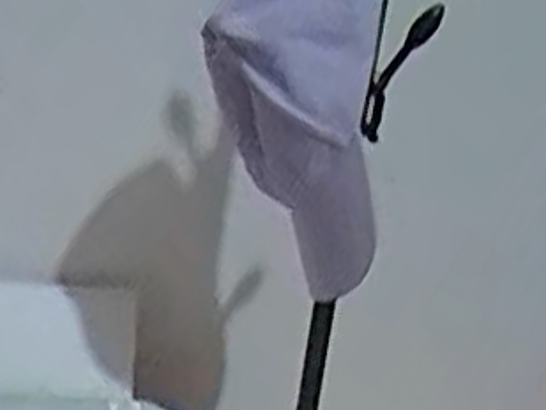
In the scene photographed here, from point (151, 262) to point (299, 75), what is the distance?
0.402 metres

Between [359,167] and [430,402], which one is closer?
[359,167]

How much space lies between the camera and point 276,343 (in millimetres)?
1099

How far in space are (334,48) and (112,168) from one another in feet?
1.100

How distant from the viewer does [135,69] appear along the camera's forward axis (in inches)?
43.15

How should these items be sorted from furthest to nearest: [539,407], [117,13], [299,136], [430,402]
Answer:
1. [430,402]
2. [539,407]
3. [117,13]
4. [299,136]

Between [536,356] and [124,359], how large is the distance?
17.55 inches

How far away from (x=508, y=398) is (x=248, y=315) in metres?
0.339

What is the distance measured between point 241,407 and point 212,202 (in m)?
0.220

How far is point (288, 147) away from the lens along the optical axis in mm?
892

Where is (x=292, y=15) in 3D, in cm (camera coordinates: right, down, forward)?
(1.5, -14.9, 90.4)

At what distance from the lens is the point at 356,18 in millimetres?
874

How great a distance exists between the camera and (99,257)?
3.677ft

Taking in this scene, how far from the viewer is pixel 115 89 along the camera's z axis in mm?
1105

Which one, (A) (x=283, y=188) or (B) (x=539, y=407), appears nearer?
(A) (x=283, y=188)

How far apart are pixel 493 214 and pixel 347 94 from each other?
41.6cm

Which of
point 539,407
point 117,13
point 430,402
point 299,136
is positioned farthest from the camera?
point 430,402

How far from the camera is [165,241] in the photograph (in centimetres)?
120.0

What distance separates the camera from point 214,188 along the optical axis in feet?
3.642

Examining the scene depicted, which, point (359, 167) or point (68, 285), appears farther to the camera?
point (68, 285)

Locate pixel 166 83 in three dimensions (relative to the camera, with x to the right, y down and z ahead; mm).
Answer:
(-101, -115, 1095)

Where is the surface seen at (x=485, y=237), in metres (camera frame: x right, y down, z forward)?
(0.232, 0.036, 1.249)

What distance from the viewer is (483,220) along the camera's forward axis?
125.3cm
